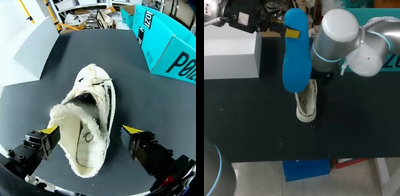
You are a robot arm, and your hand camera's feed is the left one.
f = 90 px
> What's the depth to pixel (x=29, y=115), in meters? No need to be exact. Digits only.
0.22
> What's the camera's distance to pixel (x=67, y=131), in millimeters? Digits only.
135
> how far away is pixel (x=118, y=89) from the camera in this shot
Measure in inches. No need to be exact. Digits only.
9
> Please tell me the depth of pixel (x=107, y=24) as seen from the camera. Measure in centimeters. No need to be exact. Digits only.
113
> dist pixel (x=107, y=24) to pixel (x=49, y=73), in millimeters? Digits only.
1566
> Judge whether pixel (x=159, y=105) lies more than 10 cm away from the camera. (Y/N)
Y
